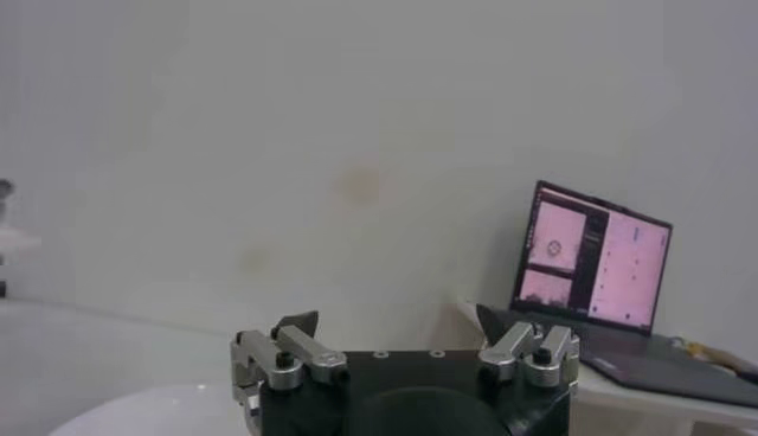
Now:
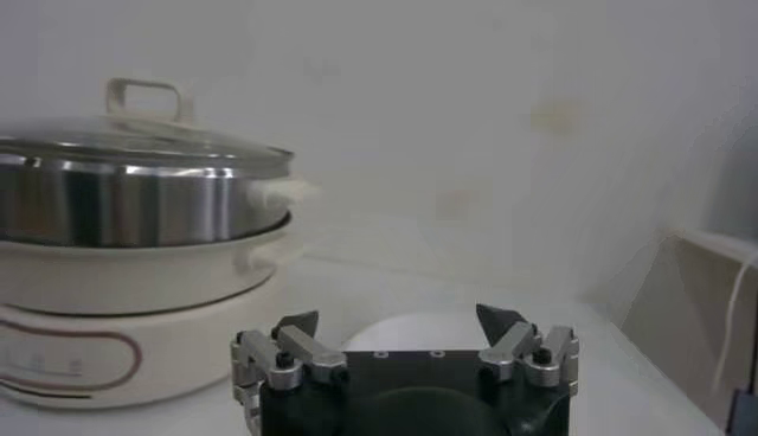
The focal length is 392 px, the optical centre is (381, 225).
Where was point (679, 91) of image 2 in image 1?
[461, 180]
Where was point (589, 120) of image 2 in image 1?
[389, 193]
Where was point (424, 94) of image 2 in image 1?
[234, 143]
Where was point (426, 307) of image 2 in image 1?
[200, 374]
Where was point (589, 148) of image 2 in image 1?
[388, 219]
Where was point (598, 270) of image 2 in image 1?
[391, 333]
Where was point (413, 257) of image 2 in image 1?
[206, 314]
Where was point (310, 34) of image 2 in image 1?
[109, 56]
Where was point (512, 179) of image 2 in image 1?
[316, 240]
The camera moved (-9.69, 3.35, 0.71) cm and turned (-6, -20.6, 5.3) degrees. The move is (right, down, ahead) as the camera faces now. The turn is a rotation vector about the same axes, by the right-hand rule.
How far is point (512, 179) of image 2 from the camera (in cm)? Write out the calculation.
Same point in image 1: (316, 240)
Lens distortion: small
Corrected for the turn = (316, 240) rotated by (6, 20.6, -5.3) degrees = (458, 198)
Parallax in x = 458 - 512 = -54 px
Pixels from centre = 458 - 381 = 77 px
Depth = (focal length · move right - pixels from centre · move ahead) / parallax = (392 · (-9.69) - 77 · 0.71) / (-54) = (-3798.48 - 54.67) / (-54) = -3853.15 / (-54) = 71.4 cm
